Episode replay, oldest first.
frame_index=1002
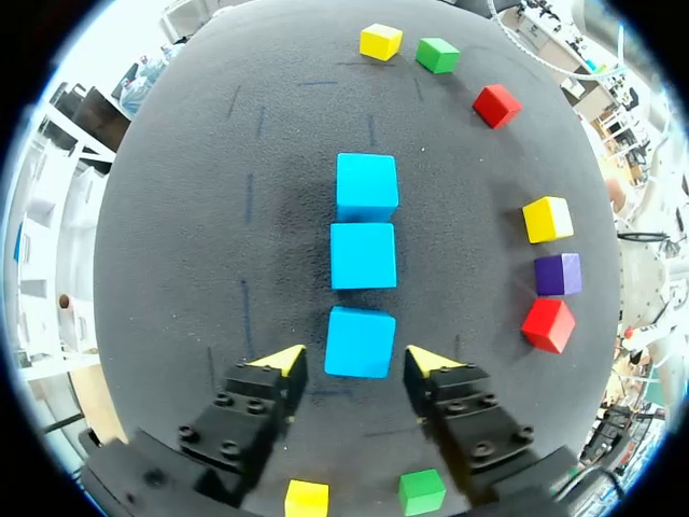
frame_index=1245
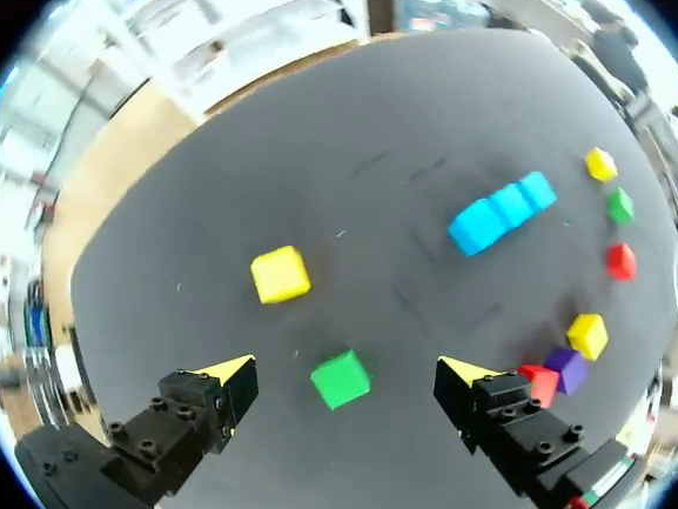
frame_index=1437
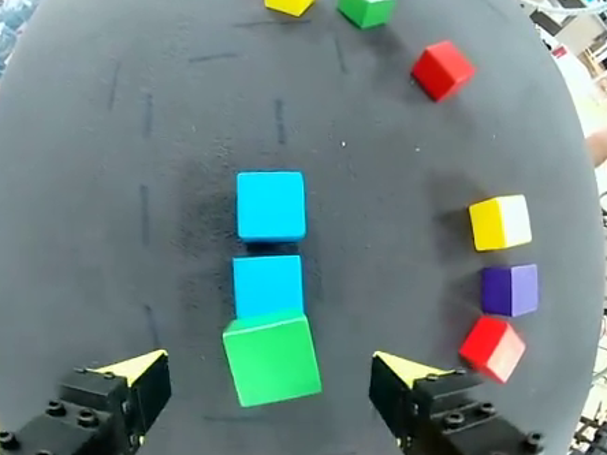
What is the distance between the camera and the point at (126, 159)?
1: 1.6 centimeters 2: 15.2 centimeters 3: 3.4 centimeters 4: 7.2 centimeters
2

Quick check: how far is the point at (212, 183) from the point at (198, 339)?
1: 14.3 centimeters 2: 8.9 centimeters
2

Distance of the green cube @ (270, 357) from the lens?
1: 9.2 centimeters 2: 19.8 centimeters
1

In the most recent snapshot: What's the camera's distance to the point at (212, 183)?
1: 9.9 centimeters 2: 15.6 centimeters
2

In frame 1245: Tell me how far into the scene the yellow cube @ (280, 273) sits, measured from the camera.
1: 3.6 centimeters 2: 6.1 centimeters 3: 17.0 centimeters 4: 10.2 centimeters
3

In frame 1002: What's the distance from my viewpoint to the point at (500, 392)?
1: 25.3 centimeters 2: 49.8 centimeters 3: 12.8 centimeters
3

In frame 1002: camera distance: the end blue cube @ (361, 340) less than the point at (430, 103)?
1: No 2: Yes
2

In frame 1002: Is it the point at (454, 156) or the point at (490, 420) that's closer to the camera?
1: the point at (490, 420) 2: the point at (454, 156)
1

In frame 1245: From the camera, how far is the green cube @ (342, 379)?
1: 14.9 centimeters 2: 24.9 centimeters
1

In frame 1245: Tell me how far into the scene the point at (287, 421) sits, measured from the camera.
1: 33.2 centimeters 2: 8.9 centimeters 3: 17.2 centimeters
3

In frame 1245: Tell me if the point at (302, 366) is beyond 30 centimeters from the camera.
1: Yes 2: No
2

